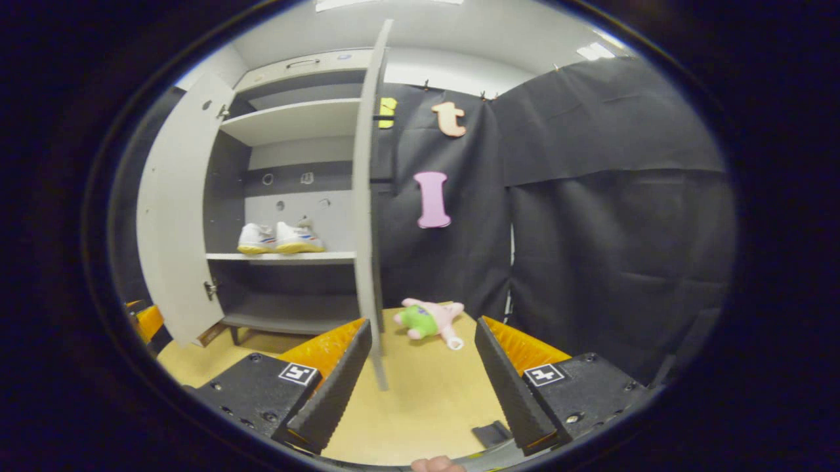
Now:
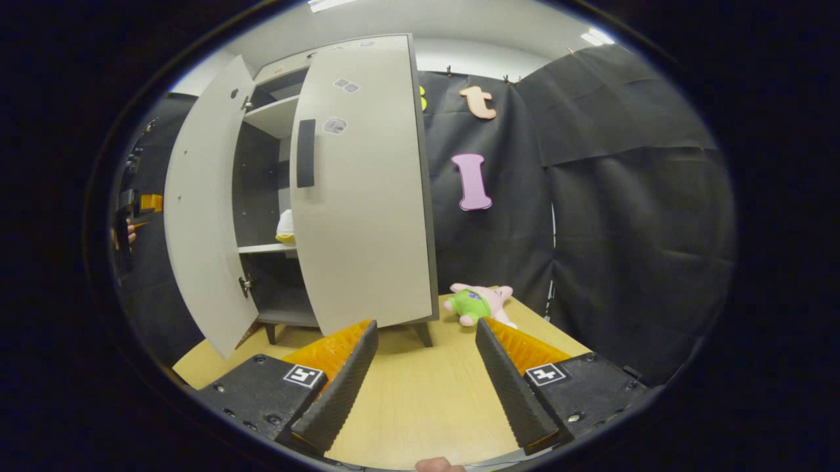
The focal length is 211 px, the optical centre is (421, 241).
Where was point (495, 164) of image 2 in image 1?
[458, 182]
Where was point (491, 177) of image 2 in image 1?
[452, 196]
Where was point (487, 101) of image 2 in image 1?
[458, 118]
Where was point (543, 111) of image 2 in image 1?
[514, 130]
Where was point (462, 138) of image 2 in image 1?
[428, 156]
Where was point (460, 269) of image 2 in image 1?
[414, 285]
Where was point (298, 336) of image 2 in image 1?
[261, 339]
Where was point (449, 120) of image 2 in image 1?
[418, 136]
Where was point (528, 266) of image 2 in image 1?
[484, 283]
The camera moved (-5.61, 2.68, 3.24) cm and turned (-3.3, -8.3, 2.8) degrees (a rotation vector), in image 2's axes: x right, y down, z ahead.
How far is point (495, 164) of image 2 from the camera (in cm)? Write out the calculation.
Match in image 1: (458, 182)
Lens distortion: too large to triangulate
Depth by eye ≈ 93.4 cm
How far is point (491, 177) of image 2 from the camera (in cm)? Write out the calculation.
Match in image 1: (452, 196)
Lens distortion: too large to triangulate
Depth by eye ≈ 94.3 cm
